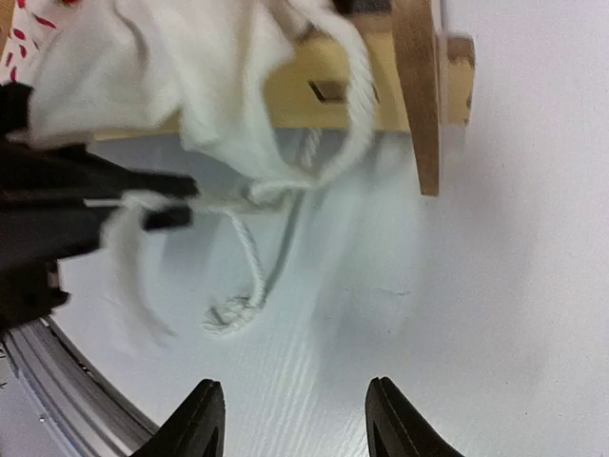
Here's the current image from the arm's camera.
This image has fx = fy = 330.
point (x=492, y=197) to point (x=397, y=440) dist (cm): 12.3
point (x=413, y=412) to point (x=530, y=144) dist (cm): 14.4
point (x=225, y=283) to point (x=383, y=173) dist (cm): 11.1
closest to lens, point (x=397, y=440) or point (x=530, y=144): point (x=397, y=440)
